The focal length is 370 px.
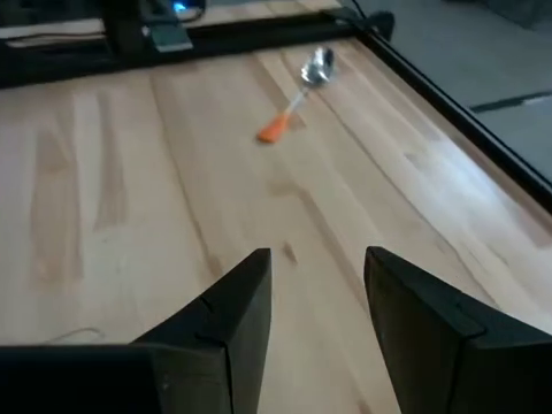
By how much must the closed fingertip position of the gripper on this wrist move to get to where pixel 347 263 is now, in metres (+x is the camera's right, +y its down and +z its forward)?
(0.050, 0.034, 0.230)

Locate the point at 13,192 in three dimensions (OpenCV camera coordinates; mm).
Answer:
(-262, -14, 382)

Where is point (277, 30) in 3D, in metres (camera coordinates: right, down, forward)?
(0.003, -0.287, 0.607)

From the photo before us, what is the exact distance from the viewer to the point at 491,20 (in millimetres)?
2844

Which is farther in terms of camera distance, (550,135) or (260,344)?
(550,135)

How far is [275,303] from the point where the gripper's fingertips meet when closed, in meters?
0.21

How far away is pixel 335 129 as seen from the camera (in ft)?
1.53

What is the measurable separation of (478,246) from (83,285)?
1.182ft

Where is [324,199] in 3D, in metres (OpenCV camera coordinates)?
(0.051, -0.008, 0.389)

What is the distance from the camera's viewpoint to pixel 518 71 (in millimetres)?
2342

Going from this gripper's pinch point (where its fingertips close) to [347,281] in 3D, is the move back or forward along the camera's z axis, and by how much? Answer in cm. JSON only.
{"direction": "forward", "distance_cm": 21.9}

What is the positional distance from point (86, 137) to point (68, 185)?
7.7 centimetres

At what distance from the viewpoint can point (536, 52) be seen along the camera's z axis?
2.53 meters

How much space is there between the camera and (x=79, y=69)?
516 mm

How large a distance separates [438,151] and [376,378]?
0.937 feet

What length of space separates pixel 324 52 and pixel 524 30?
308.6 cm

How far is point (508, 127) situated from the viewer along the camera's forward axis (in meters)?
1.97

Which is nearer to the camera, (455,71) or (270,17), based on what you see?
(270,17)

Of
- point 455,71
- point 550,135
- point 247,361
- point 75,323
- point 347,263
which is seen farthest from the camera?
point 455,71

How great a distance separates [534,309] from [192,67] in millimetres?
512

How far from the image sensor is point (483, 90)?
86.01 inches

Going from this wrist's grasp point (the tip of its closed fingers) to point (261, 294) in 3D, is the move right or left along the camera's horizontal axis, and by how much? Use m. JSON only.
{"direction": "left", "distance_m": 0.018}

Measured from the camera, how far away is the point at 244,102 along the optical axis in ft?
1.62

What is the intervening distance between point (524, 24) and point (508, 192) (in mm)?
3255

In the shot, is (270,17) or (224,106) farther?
(270,17)

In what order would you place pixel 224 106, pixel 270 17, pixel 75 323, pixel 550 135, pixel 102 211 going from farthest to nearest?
pixel 550 135, pixel 270 17, pixel 224 106, pixel 102 211, pixel 75 323

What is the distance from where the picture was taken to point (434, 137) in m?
0.46
